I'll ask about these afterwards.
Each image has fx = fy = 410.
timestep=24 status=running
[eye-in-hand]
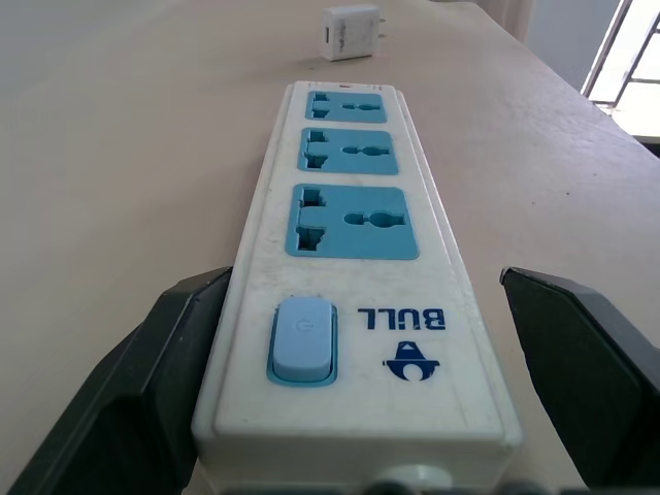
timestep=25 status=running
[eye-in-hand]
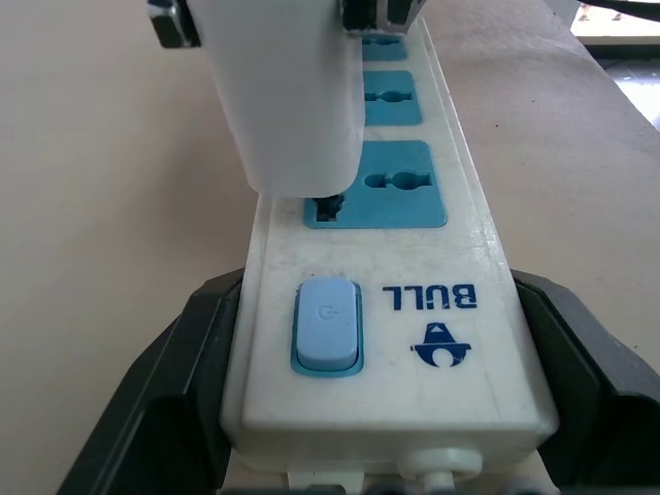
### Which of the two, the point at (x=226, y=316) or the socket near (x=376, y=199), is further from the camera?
the socket near (x=376, y=199)

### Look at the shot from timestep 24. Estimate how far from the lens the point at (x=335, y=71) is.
30.4 centimeters

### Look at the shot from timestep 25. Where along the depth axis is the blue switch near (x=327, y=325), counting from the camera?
7.2 centimeters

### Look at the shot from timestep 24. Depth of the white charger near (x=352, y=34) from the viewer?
31.0 centimeters

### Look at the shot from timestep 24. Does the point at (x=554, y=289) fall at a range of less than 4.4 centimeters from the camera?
no

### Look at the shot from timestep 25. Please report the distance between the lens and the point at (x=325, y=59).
6.0 centimeters

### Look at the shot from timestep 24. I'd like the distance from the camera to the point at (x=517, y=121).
25.0 centimeters

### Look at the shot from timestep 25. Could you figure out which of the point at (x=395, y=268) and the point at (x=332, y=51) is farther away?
the point at (x=395, y=268)

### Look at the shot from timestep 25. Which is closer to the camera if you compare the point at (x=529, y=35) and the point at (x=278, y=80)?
the point at (x=278, y=80)

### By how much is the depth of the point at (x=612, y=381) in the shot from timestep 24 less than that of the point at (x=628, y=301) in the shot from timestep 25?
5.3 centimeters

